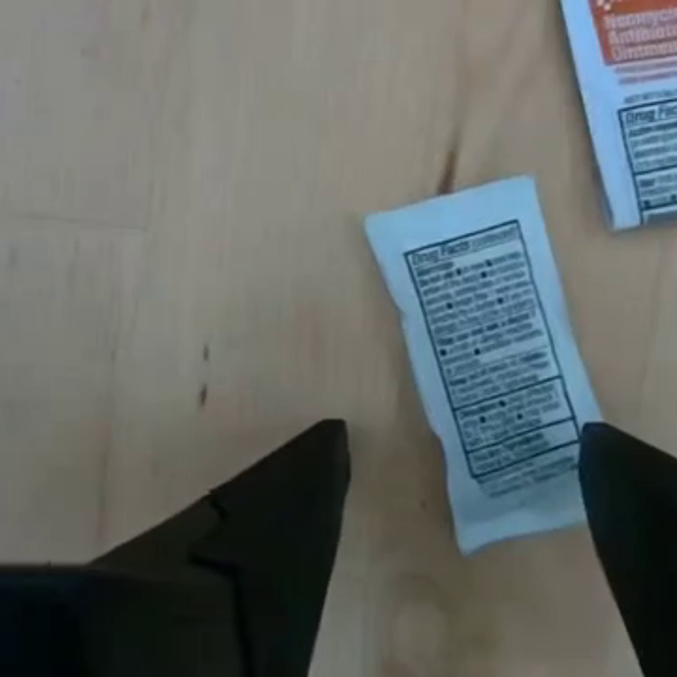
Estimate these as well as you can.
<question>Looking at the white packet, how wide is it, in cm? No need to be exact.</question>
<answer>Around 3 cm across.</answer>
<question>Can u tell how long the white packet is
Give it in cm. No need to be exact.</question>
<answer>Roughly 6 cm.</answer>
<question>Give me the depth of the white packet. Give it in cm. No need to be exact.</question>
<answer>The white packet sits about 11 cm away.</answer>
